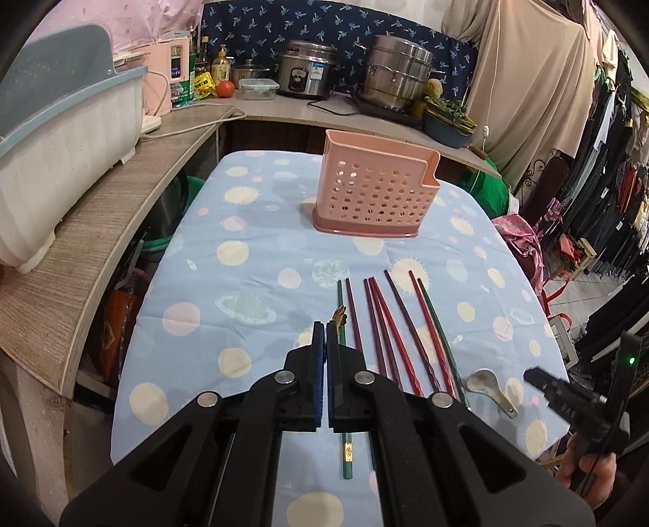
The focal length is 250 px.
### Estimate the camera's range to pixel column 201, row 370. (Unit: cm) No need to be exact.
22 centimetres.

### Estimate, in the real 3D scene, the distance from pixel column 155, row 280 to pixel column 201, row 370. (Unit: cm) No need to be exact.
14 centimetres.

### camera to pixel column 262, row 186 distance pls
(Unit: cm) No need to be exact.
45 centimetres.

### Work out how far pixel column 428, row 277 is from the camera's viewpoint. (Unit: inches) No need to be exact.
14 inches.

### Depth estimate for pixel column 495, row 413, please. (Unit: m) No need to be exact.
0.22 metres.

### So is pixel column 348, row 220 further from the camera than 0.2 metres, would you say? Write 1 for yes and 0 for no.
1

